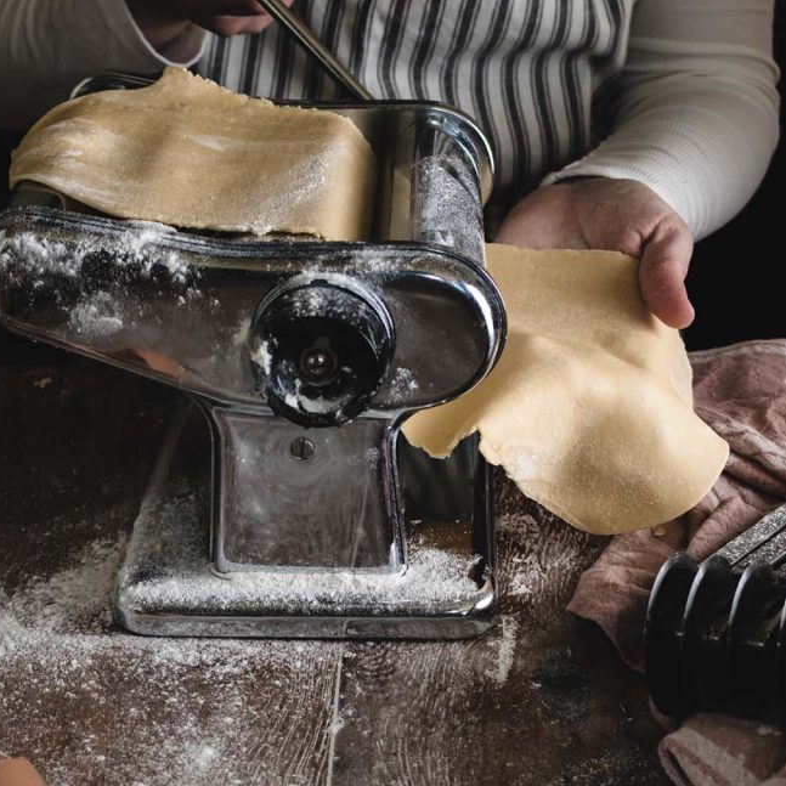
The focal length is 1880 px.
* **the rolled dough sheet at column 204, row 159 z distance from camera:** 63.6 centimeters
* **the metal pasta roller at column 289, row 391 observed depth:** 58.6 centimeters
